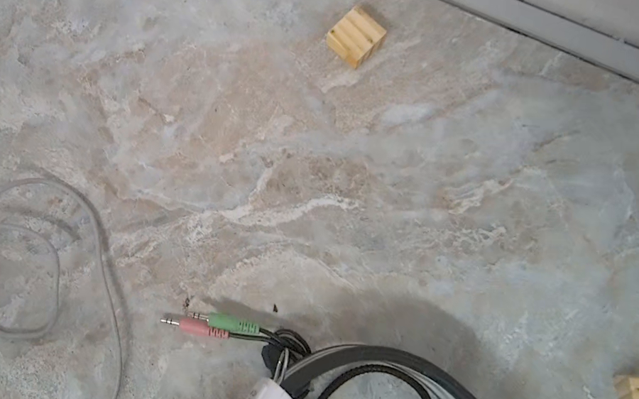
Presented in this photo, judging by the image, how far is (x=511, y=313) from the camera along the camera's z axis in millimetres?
338

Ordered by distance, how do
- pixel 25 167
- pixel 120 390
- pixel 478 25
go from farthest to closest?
pixel 478 25 > pixel 25 167 > pixel 120 390

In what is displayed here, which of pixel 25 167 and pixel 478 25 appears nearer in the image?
pixel 25 167

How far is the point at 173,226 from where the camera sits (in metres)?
0.332

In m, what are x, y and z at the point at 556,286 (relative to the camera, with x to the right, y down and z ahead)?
(0.138, 0.049, 0.343)

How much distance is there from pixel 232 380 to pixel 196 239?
90 millimetres

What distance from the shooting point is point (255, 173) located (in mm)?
343

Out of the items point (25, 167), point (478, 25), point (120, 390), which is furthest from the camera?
point (478, 25)

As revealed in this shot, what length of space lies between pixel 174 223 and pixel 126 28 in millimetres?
159

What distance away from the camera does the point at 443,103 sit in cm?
36.2

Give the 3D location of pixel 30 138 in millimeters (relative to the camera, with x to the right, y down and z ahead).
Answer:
(-230, -44, 337)

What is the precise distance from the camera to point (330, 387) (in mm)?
311

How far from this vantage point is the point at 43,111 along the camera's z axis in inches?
13.44

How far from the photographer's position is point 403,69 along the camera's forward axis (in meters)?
0.365

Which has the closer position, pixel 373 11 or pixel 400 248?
pixel 400 248

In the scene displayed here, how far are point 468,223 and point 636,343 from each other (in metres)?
0.107

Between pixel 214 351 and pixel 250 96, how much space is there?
0.172 metres

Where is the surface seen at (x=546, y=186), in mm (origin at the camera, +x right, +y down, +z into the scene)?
(139, -9, 355)

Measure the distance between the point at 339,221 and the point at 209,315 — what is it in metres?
0.105

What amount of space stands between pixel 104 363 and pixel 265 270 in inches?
4.96

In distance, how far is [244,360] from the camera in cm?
32.0

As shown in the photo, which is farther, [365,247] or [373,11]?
[373,11]

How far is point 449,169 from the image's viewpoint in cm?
35.3
